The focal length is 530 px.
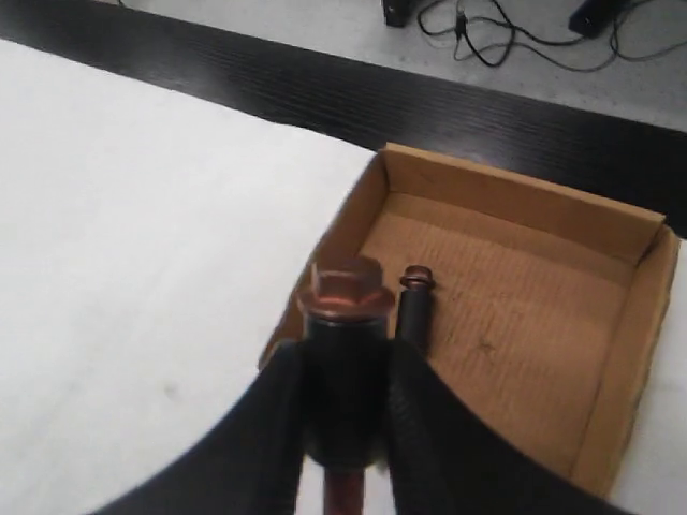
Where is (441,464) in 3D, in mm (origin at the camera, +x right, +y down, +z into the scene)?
(13, 31, 71)

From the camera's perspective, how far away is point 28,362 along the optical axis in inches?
13.72

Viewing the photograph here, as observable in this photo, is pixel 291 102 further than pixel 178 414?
Yes

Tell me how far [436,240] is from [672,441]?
0.16 meters

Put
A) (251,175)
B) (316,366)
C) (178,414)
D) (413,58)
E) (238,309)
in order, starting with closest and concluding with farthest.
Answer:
1. (316,366)
2. (178,414)
3. (238,309)
4. (251,175)
5. (413,58)

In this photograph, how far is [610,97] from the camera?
1204 millimetres

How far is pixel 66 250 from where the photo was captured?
39.2 centimetres

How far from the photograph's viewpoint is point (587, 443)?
24.9 centimetres

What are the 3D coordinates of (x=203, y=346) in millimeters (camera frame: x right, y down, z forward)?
(-87, 70, 328)

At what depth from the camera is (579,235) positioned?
30.0 centimetres

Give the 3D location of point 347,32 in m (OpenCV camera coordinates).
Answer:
(0.009, -0.573, 1.510)

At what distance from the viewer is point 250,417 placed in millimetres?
84

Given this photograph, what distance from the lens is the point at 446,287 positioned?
31.2cm

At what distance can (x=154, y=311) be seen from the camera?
1.143ft

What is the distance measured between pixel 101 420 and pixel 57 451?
0.03 m

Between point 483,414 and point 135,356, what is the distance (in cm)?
21.3

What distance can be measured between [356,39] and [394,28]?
0.11 metres

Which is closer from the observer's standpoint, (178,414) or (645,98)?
(178,414)

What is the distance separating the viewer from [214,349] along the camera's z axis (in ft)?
1.07

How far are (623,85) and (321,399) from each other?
4.360ft

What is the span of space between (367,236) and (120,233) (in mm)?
186

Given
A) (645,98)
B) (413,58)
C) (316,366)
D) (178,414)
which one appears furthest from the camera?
(413,58)

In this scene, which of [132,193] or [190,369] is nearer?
[190,369]
